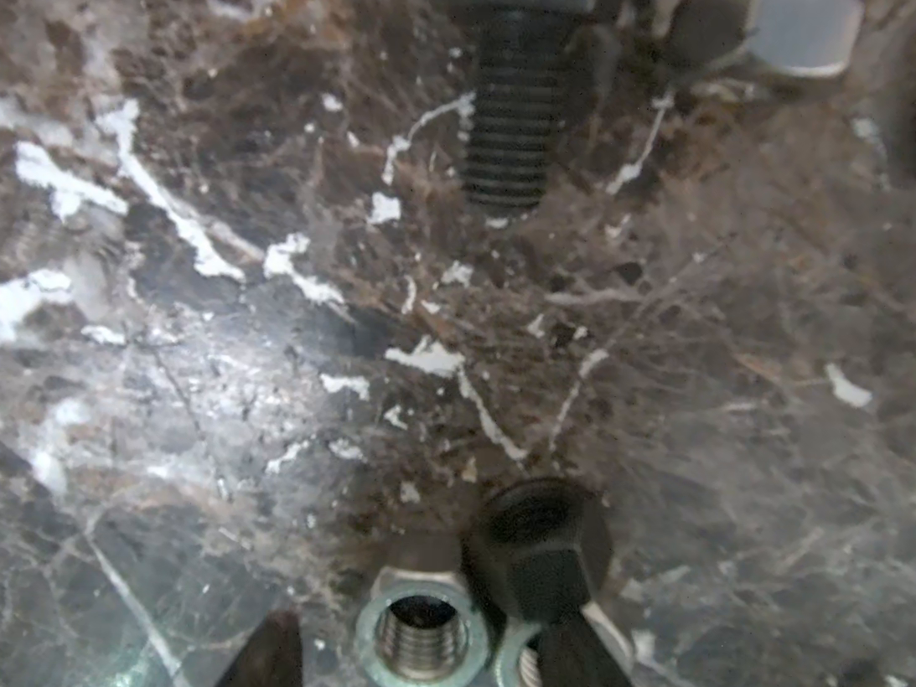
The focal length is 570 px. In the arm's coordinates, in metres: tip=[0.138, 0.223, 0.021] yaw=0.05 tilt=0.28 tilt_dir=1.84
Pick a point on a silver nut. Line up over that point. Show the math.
Silver nut: at (420, 620)
Going straight down, the gripper lands at: (428, 589)
Error right in the image ≈ -0.002 m
Error up in the image ≈ -0.006 m
Image right, in the arm's axes = (cos(yaw), sin(yaw)) = (cos(0.05), sin(0.05)) = (0.999, 0.050)
Image up, in the arm's axes = (-sin(yaw), cos(yaw)) = (-0.050, 0.999)
Move = error right * image right + error up * image up = -0.002 * (0.999, 0.050) + (-0.006) * (-0.050, 0.999) = (-0.002, -0.006) m
New position = tip + move = (0.138, 0.223) + (-0.002, -0.006) = (0.136, 0.217) m
Length of the move = sqrt((-0.002)^2 + (-0.006)^2) = 0.006 m
Lined up to begin with (within 0.02 m)? 0.006 < 0.02, so yes
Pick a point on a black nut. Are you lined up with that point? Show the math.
Black nut: at (537, 550)
Going straight down, the gripper lands at: (428, 589)
Error right in the image ≈ 0.017 m
Error up in the image ≈ 0.018 m
Image right, in the arm's axes = (cos(yaw), sin(yaw)) = (cos(0.05), sin(0.05)) = (0.999, 0.050)
Image up, in the arm's axes = (-sin(yaw), cos(yaw)) = (-0.050, 0.999)
Move = error right * image right + error up * image up = 0.017 * (0.999, 0.050) + 0.018 * (-0.050, 0.999) = (0.016, 0.019) m
New position = tip + move = (0.138, 0.223) + (0.016, 0.019) = (0.154, 0.242) m
Length of the move = sqrt(0.016^2 + 0.019^2) = 0.025 m
Lined up (within 0.02 m)? 0.025 >= 0.02, so no
